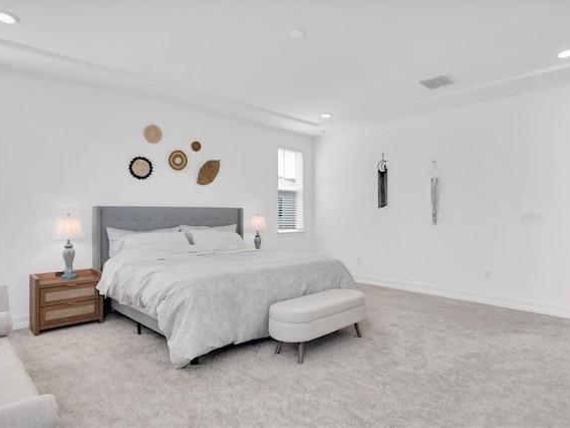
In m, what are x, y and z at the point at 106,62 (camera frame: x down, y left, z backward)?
(-1.46, 1.72, -3.57)

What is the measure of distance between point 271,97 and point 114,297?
9.44 feet

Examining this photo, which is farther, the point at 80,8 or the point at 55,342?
the point at 55,342

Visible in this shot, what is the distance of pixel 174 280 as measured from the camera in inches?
114

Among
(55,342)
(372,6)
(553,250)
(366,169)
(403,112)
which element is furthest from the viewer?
(366,169)

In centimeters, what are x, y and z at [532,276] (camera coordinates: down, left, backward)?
(74, -293, -427)

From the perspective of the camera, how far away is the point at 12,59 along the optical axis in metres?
3.47

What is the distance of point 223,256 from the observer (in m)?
4.05

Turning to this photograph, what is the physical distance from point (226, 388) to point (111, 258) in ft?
7.09

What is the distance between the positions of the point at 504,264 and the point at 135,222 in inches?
179

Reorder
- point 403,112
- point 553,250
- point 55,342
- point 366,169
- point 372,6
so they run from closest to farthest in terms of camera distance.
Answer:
point 372,6
point 55,342
point 553,250
point 403,112
point 366,169

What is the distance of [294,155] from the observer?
6654mm

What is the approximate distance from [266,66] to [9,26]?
6.86 ft

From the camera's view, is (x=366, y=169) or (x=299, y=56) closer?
(x=299, y=56)

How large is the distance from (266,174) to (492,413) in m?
4.61

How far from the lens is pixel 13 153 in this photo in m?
3.75

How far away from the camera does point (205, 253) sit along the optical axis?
13.9 feet

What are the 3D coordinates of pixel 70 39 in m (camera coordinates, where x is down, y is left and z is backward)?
(-1.45, 1.79, -3.10)

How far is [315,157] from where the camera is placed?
6.81 m

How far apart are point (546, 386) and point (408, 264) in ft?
10.1

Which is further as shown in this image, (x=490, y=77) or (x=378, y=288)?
(x=378, y=288)

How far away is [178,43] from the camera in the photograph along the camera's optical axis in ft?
10.4

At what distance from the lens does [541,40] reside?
3.02m
